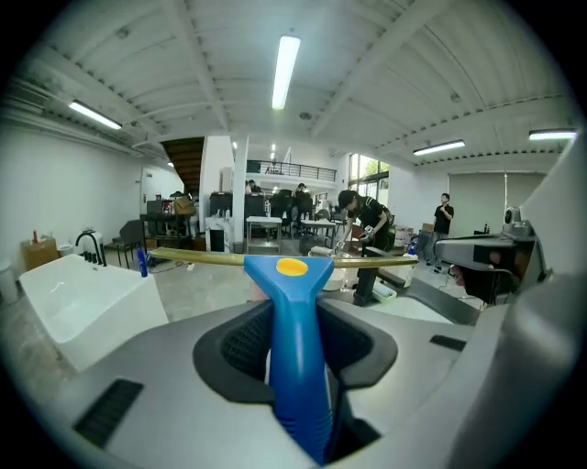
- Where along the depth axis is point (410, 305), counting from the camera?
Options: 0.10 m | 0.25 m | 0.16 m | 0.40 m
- 0.40 m
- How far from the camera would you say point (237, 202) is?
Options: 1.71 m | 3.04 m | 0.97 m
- 3.04 m
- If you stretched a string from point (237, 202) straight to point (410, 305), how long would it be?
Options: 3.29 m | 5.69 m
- 3.29 m
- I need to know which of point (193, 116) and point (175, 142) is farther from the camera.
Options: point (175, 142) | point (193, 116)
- point (175, 142)
